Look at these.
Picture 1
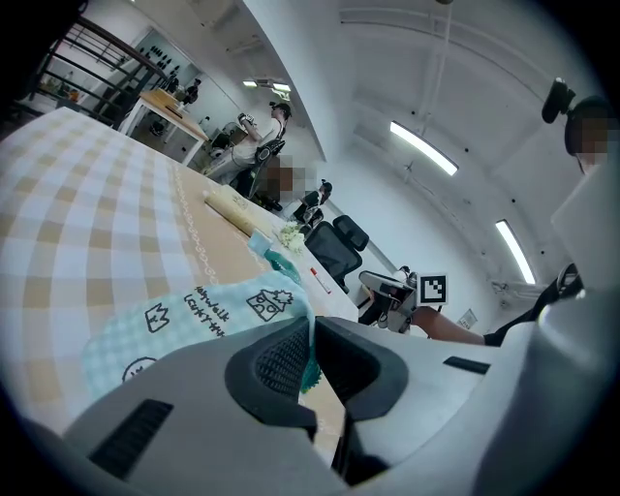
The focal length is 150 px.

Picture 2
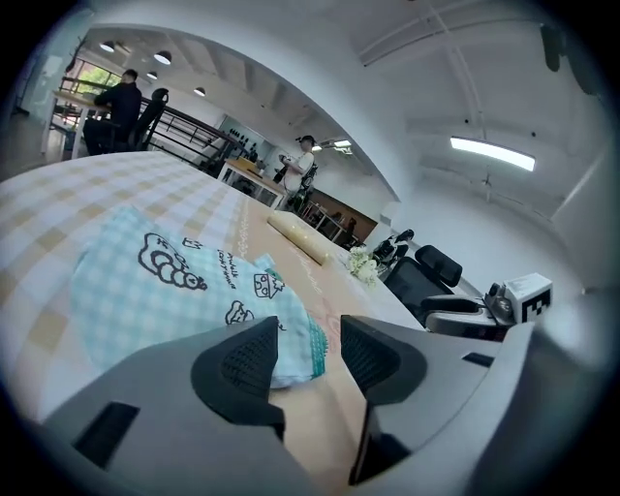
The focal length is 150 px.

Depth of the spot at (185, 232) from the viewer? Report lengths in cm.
19

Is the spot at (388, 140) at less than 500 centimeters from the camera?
Yes.

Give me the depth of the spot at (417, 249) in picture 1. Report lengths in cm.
299

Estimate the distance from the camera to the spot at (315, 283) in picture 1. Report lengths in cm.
62

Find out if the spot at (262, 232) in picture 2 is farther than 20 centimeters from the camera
Yes.

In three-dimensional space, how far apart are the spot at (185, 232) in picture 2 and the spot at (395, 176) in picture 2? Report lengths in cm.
388

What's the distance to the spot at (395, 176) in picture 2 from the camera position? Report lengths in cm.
295

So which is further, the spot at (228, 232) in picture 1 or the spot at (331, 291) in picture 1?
spot at (331, 291) in picture 1

